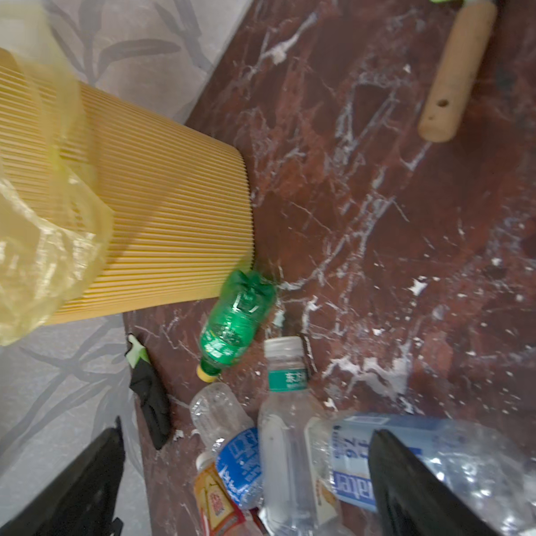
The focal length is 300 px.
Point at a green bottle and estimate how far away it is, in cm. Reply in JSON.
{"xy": [248, 293], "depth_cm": 33.3}
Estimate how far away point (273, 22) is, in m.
0.36
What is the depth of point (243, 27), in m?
0.41
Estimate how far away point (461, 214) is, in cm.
21.7
